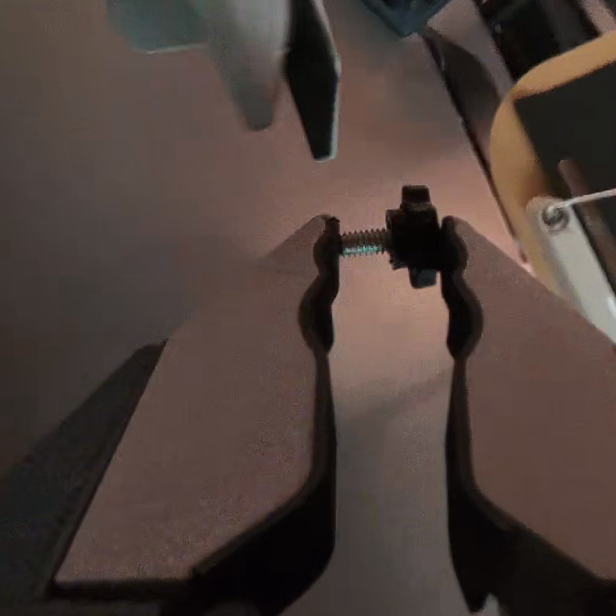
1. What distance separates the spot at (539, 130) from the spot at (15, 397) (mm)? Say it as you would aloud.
Two hundred thirty-three millimetres
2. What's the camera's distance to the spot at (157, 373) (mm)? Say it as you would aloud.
Ninety-four millimetres
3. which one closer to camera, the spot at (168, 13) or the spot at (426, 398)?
The spot at (168, 13)
